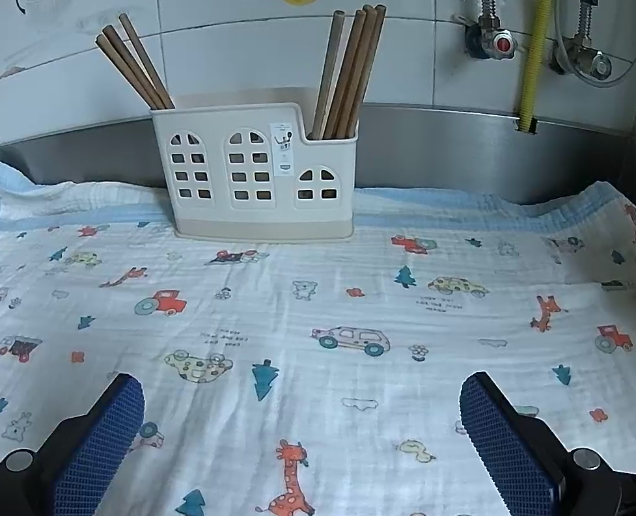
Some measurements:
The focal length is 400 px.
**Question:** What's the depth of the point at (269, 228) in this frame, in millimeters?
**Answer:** 395 millimeters

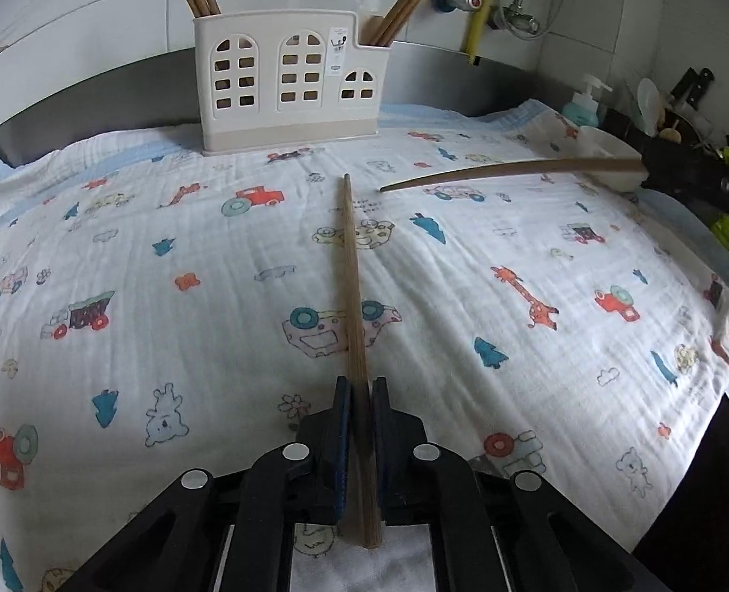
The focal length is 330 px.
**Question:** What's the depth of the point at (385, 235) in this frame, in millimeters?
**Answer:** 200 millimeters

